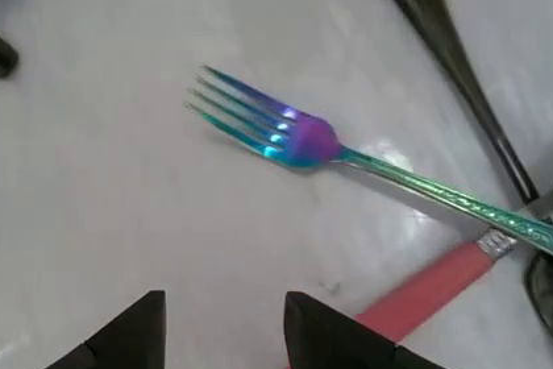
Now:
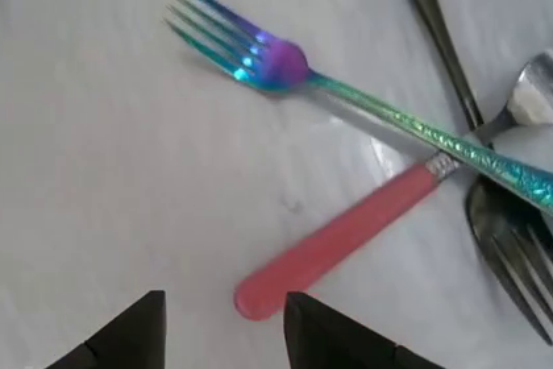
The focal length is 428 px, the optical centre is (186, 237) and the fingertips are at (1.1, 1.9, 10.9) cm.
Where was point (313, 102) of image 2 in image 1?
[346, 178]
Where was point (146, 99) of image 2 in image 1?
[171, 180]
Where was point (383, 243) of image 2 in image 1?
[437, 326]
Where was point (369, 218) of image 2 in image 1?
[418, 299]
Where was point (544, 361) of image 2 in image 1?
out of view
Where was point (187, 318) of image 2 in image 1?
out of view
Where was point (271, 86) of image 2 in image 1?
[301, 162]
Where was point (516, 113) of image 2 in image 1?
out of view
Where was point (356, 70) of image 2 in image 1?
[391, 145]
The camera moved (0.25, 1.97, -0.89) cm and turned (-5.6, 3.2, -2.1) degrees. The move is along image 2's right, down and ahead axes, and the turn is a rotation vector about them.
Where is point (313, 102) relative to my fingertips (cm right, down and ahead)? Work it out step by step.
Match in image 1: (346, 178)
Lens distortion: small
Corrected for the turn = (346, 178) rotated by (5.6, -3.2, 2.1) degrees = (325, 142)
Shift in y = 142 - 102 = 40 px
Pixels from centre = 142 - 237 = -95 px
Depth = (focal length * move down - pixels from centre * move ahead) / shift = (428 * 1.97 - (-95) * (-0.89)) / 40 = (843.16 - 84.55) / 40 = 758.61 / 40 = 19.0 cm
Right of the camera = (x - centre x) * depth / focal length = (313 - 186) * 19.0 / 428 = 5.6 cm
Down from the camera = (y - centre y) * depth / focal length = (102 - 237) * 19.0 / 428 = -6.0 cm
From the fingertips = (right, down, depth) - fingertips = (5.6, -6.0, 19.0) - (1.1, 1.9, 10.9) = (4.5, -7.9, 8.1) cm
If I closed now, would that point be between the fingertips? no
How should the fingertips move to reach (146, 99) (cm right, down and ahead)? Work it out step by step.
Match in image 1: (171, 180)
Lens distortion: small
Corrected for the turn = (171, 180) rotated by (5.6, -3.2, 2.1) degrees = (149, 135)
Shift in y = 135 - 99 = 36 px
Pixels from centre = 135 - 237 = -102 px
Depth = (focal length * move down - pixels from centre * move ahead) / shift = (428 * 1.97 - (-102) * (-0.89)) / 36 = (843.16 - 90.78) / 36 = 752.38 / 36 = 20.9 cm
Right of the camera = (x - centre x) * depth / focal length = (146 - 186) * 20.9 / 428 = -2.0 cm
Down from the camera = (y - centre y) * depth / focal length = (99 - 237) * 20.9 / 428 = -6.7 cm
From the fingertips = (right, down, depth) - fingertips = (-2.0, -6.7, 20.9) - (1.1, 1.9, 10.9) = (-3.1, -8.6, 10.0) cm
If I closed now, would that point be between the fingertips? no
